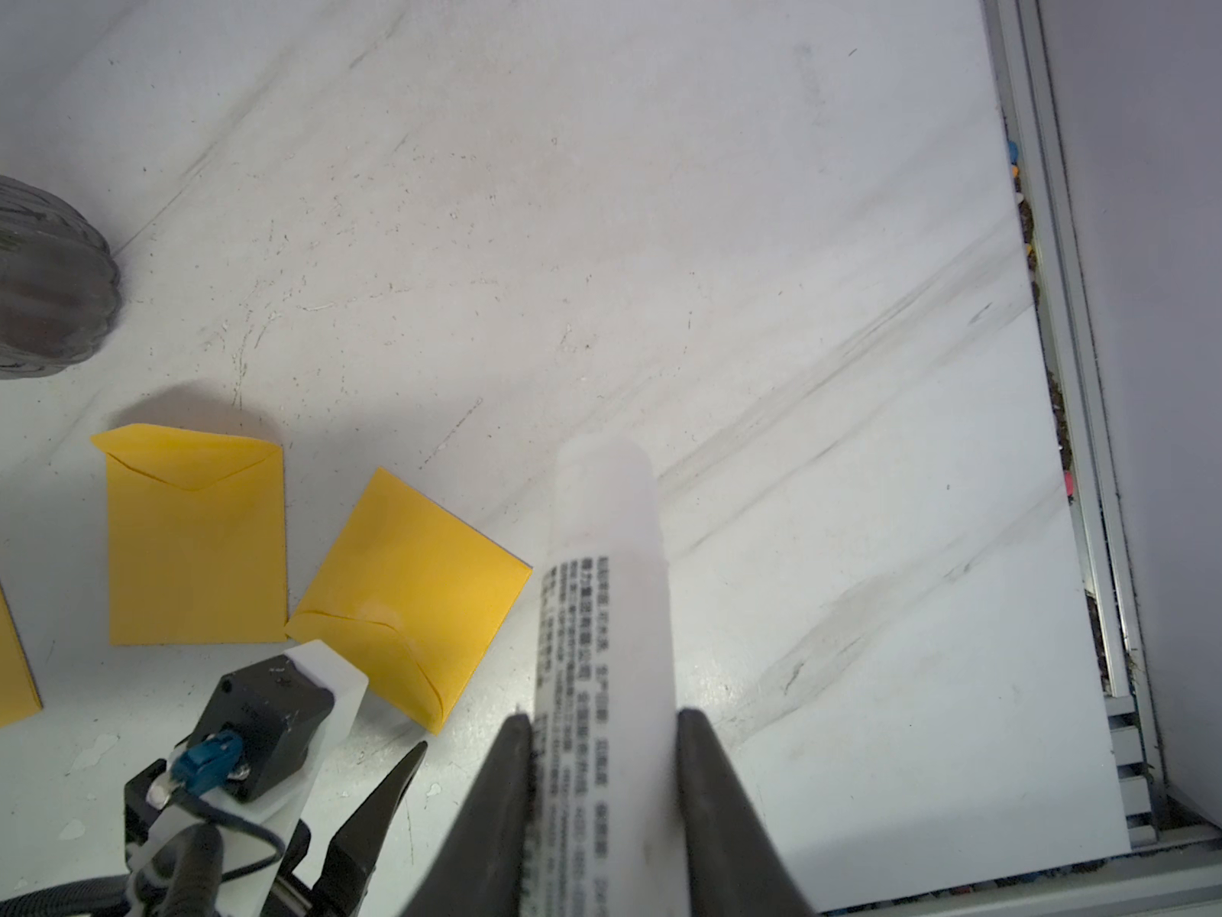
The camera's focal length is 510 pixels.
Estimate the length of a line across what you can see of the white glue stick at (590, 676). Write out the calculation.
Physical span ≈ 2.2 cm
Edges: (537, 676), (673, 676)
Span in the image = 673 - 537 = 136 px
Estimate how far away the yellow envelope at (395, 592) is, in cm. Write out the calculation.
Physical span ≈ 11.0 cm
Edges: (328, 554), (487, 646)
Span in the image = √((487 - 328)² + (646 - 554)²) = 184 px
Depth = focal length · physical span / span in the image = 510 · 11.0 / 184 = 30.5 cm
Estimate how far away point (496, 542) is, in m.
0.311
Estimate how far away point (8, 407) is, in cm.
31.5
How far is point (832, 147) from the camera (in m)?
0.305
